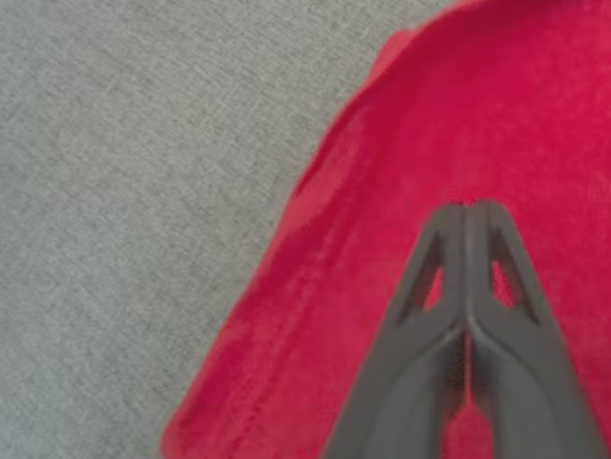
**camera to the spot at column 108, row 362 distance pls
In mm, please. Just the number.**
227

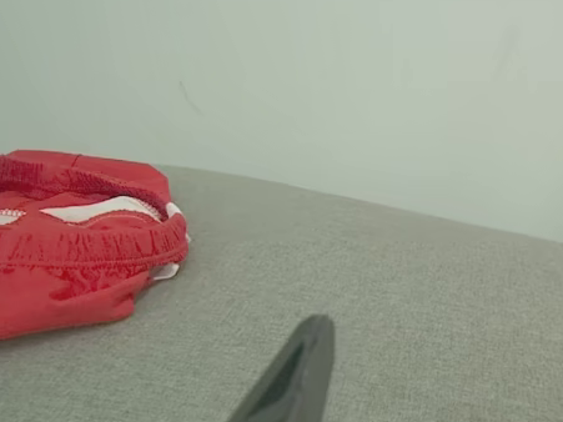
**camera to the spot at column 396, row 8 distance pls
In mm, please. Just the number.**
619

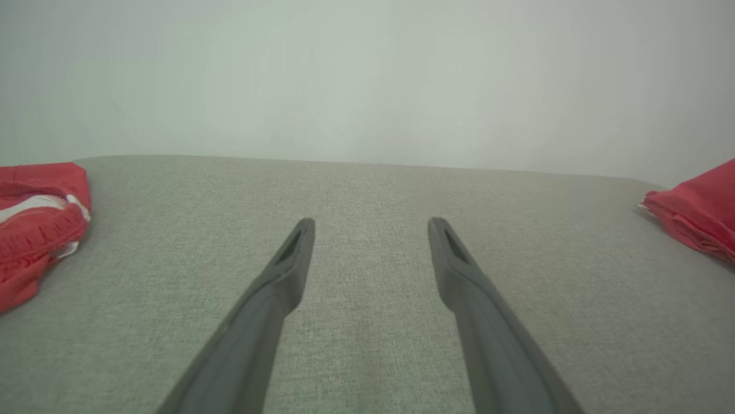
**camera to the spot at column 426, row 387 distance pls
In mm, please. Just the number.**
156

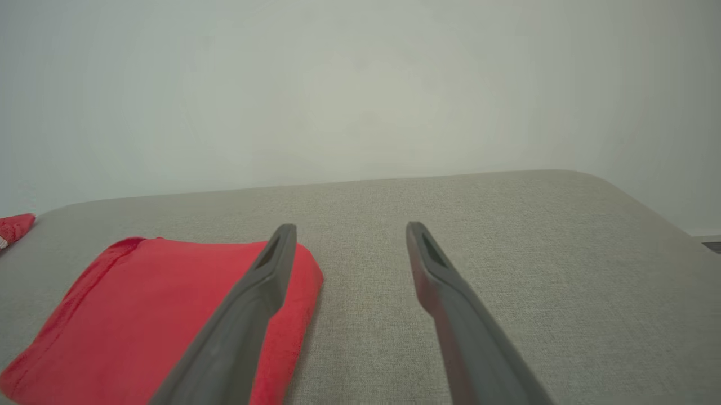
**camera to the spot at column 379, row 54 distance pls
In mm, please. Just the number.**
503

